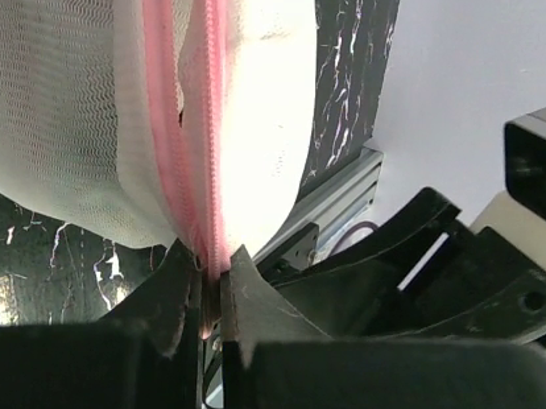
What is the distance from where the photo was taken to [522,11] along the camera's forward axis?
56.7 cm

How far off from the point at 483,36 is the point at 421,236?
1.444 ft

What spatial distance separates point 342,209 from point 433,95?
0.590 ft

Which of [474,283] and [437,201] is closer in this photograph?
[474,283]

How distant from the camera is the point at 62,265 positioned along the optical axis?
0.262 m

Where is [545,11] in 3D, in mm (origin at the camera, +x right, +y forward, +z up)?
(286, 557, 204)

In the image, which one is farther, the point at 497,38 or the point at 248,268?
the point at 497,38

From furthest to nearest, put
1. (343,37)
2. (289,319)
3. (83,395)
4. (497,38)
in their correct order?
1. (497,38)
2. (343,37)
3. (289,319)
4. (83,395)

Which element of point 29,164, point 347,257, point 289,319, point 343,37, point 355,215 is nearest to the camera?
point 289,319

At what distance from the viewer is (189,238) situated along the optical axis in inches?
4.71

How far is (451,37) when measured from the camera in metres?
0.611

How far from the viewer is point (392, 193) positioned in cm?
73.4

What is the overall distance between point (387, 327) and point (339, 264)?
0.119 ft

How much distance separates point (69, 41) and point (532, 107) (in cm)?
59.3

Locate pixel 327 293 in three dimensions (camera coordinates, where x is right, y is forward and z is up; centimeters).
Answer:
(2.4, 24.1, -4.0)

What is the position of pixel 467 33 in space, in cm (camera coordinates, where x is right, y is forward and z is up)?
(22.2, 60.1, 19.6)

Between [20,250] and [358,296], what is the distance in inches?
6.27

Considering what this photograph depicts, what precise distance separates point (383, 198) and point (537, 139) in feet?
1.729

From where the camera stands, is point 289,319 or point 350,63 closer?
point 289,319

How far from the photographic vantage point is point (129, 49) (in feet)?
0.363

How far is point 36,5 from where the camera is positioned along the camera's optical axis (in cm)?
12.4

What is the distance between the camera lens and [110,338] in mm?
34

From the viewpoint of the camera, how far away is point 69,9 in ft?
0.397
